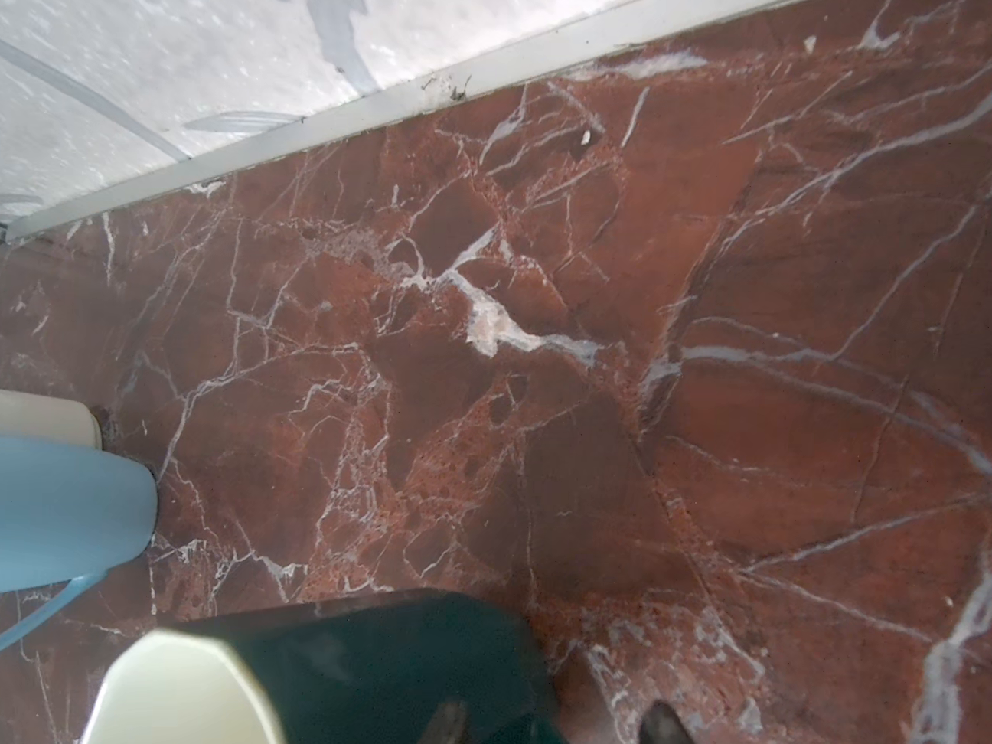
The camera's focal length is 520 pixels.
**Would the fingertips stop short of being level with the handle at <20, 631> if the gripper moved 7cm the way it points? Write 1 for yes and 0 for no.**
1

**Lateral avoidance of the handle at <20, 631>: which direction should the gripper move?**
right

